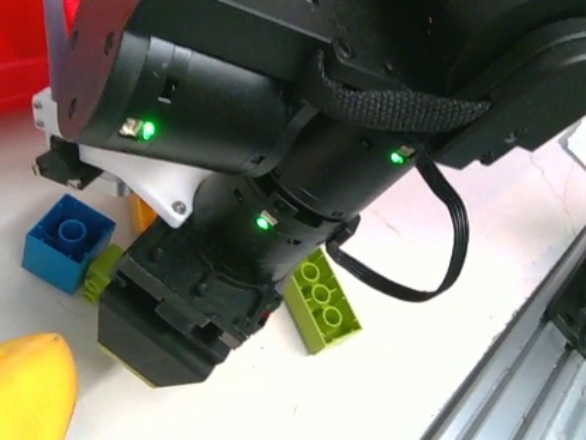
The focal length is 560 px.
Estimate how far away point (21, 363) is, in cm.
8.1
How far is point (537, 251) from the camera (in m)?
0.524
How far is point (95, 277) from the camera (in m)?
0.293
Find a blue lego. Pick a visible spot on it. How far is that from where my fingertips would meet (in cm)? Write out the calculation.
Where the fingertips would meet: pixel (346, 360), depth ≈ 9.4 cm
Blue lego: pixel (72, 233), depth ≈ 29.4 cm
Ahead = object depth - fingertip depth = 29.4 - 9.4 = 20.0 cm
Right of the fingertips ≈ -14.3 cm
Down from the fingertips ≈ 0.7 cm
Total distance = sqrt(ahead^2 + right^2 + down^2) = sqrt(20.0^2 + (-14.3)^2 + 0.7^2) = 24.6 cm
